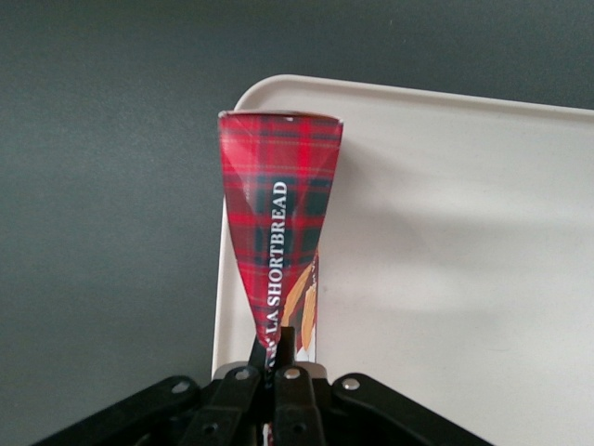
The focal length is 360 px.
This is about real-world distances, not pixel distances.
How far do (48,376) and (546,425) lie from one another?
350mm

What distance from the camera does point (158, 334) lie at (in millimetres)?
243

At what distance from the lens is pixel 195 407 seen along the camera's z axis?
10.6 cm

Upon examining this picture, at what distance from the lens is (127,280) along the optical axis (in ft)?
0.78

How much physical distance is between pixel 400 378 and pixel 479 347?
5.8cm

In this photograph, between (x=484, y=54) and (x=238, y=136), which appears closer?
(x=238, y=136)

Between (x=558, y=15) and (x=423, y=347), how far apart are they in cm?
22.3

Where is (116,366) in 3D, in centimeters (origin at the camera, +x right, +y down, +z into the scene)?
(-12.6, 9.5, 24.6)

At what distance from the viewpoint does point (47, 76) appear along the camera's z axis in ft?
0.71

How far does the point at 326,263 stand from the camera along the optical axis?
0.24 meters

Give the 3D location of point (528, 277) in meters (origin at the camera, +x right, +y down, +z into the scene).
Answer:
(0.153, 0.033, 0.239)

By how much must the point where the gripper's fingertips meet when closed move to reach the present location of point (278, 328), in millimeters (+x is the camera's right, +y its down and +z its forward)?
(5, -18, -39)

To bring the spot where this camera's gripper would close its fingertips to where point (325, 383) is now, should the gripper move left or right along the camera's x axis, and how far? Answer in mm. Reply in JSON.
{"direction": "right", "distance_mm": 21}

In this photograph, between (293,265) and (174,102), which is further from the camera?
(174,102)

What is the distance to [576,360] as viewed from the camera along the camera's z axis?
0.814ft

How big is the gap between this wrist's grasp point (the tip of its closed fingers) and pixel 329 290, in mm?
82

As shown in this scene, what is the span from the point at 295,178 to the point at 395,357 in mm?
182

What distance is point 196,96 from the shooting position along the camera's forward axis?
0.724 ft

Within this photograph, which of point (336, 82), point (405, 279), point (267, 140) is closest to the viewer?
point (267, 140)

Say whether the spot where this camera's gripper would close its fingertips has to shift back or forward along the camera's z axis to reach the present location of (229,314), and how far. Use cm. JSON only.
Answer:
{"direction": "forward", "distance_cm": 7.6}

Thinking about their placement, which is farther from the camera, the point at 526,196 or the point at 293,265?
the point at 526,196

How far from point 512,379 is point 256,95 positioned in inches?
10.10

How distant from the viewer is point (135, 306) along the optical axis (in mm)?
240

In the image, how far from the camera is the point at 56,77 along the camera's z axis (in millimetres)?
218

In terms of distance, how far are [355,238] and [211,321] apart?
0.11 metres

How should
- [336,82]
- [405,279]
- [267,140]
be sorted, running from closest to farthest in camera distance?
1. [267,140]
2. [336,82]
3. [405,279]

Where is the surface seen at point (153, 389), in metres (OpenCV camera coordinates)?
(-0.044, 0.049, 0.108)
